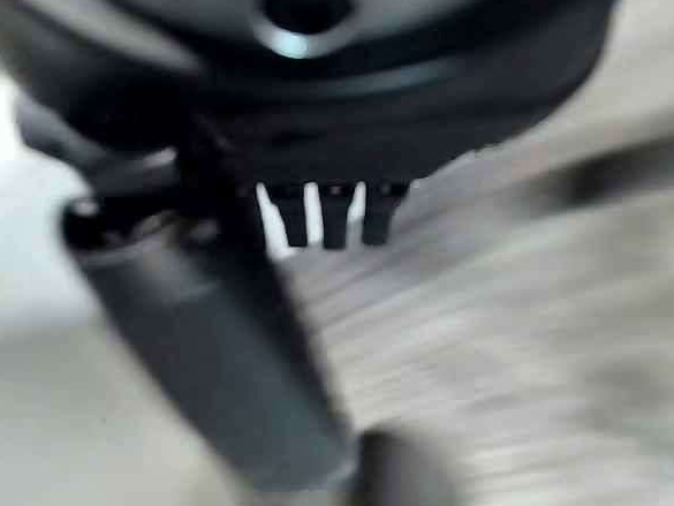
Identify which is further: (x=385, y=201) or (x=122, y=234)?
(x=385, y=201)

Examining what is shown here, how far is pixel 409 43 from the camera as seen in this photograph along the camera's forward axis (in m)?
0.047

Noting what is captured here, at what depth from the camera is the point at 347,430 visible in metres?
0.132

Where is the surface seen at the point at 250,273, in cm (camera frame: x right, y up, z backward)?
(-2.1, -0.5, -8.4)

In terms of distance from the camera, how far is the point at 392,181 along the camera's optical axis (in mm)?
74

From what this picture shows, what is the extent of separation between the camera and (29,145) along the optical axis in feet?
0.190

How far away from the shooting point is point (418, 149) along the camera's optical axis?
0.063 meters

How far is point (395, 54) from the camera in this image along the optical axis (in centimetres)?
4.7

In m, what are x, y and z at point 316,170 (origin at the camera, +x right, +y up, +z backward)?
(-0.004, 0.016, -0.069)

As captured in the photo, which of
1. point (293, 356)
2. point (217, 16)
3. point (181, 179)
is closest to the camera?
point (217, 16)

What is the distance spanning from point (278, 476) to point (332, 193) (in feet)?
0.325

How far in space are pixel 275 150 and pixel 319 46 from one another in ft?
0.065

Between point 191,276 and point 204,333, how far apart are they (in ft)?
0.051

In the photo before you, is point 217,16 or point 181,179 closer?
point 217,16

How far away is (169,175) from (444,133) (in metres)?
0.048

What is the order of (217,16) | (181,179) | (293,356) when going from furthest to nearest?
(293,356) → (181,179) → (217,16)

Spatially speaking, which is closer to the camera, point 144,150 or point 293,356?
point 144,150

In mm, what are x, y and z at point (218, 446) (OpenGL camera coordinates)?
(-36, -58, -102)

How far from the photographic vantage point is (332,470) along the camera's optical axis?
4.93 inches

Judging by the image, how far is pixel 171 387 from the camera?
0.086 metres

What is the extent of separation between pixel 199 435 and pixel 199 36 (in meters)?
0.098

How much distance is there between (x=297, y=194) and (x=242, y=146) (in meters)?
0.036

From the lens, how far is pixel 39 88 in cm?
5.0
